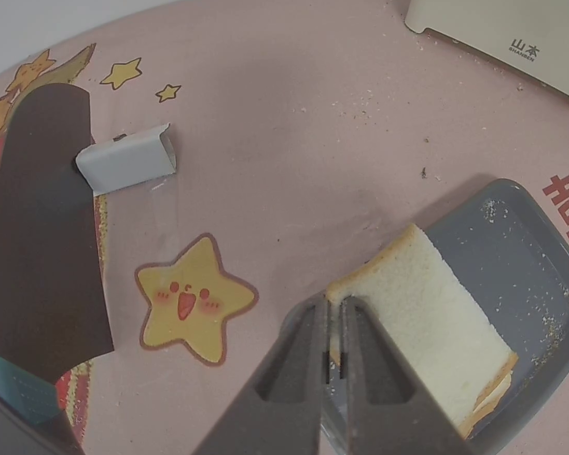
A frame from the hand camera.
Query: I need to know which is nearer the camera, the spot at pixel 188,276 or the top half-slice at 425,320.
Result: top half-slice at 425,320
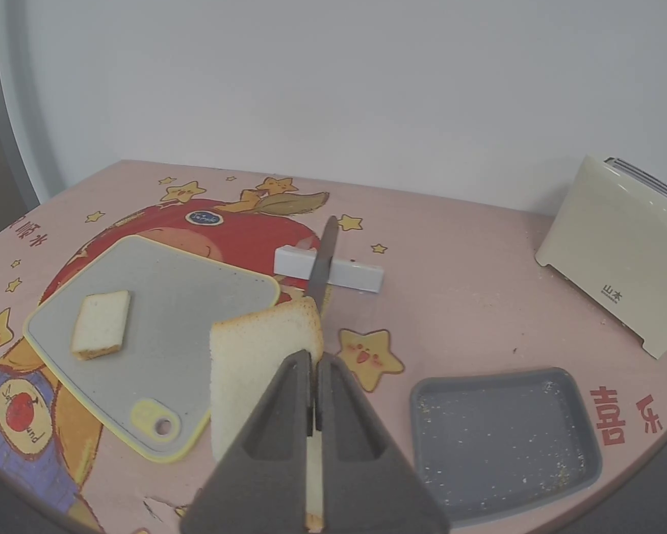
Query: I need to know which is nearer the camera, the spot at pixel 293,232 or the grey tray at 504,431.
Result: grey tray at 504,431
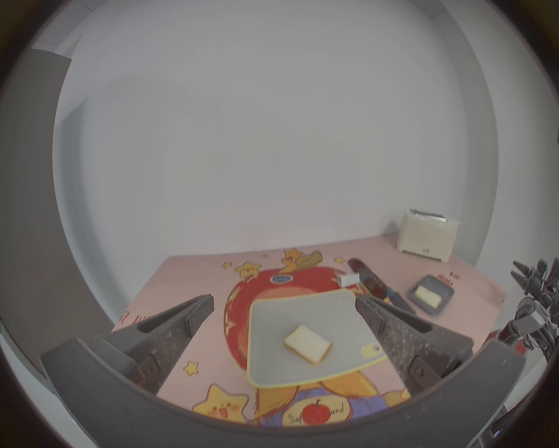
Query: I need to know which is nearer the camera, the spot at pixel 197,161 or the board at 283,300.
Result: board at 283,300
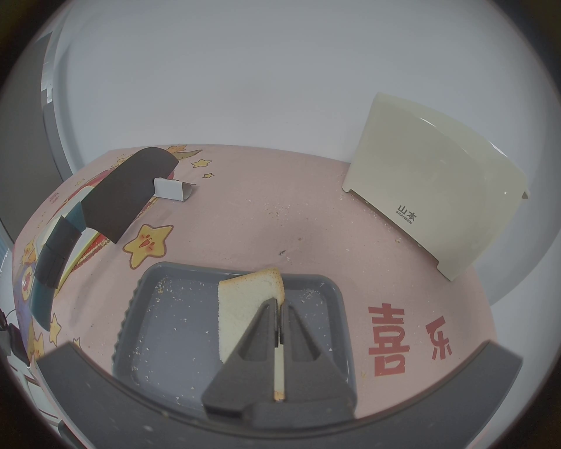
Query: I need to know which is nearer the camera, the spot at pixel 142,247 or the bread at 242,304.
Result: bread at 242,304
